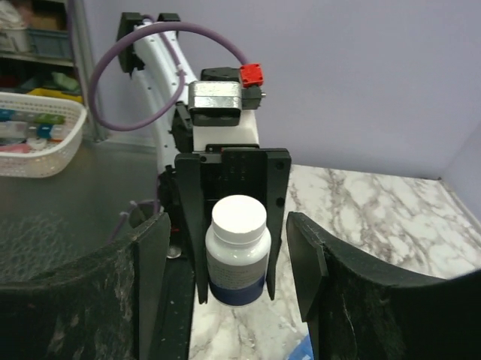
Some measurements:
- the white pill bottle at (237, 236) from gripper fingertips: 5.1 centimetres.
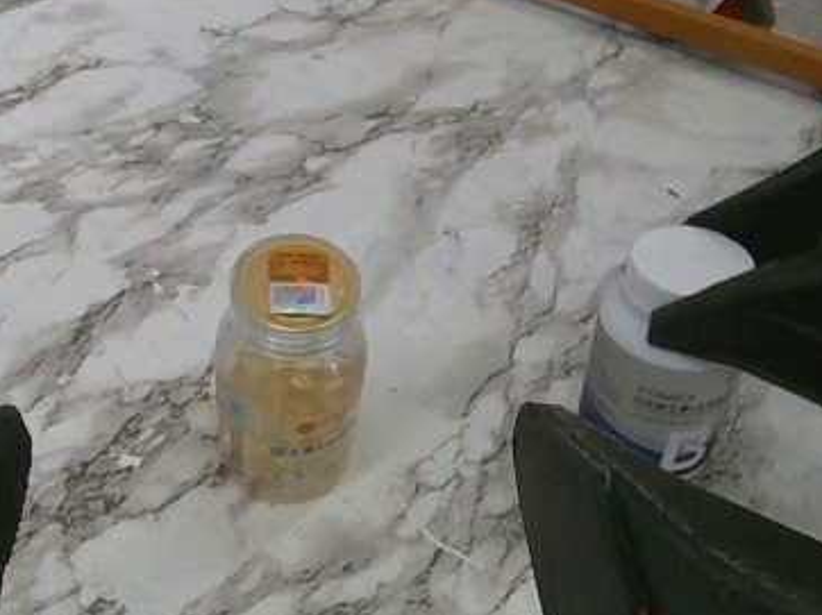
- the bottle at (289, 339) from gripper fingertips: 11.0 centimetres.
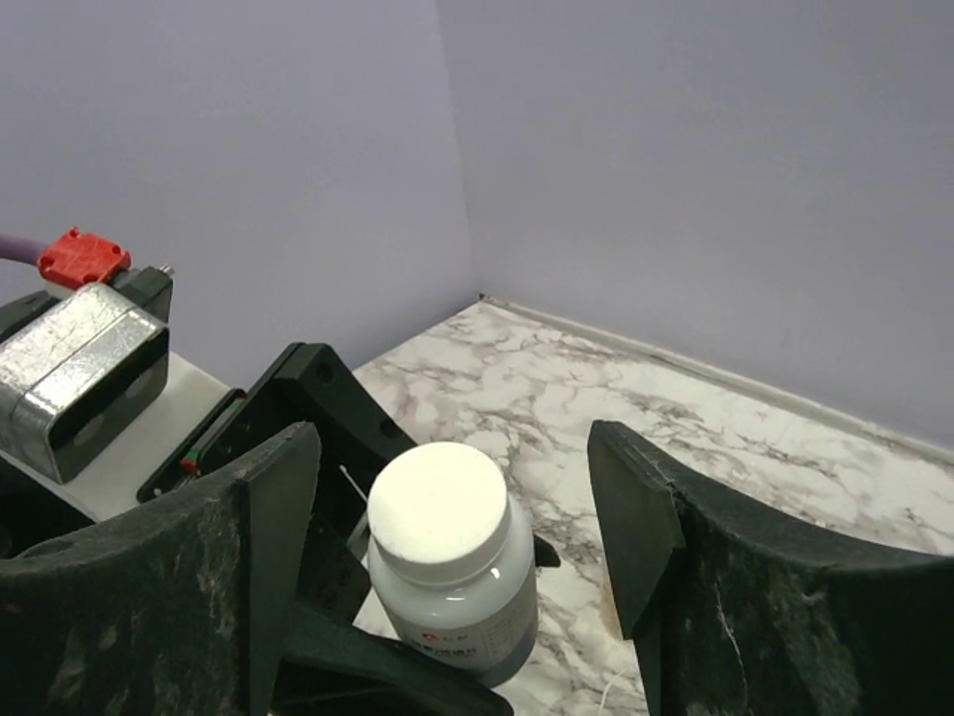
- the bottle at (452, 570) from gripper fingertips: 3.5 centimetres.
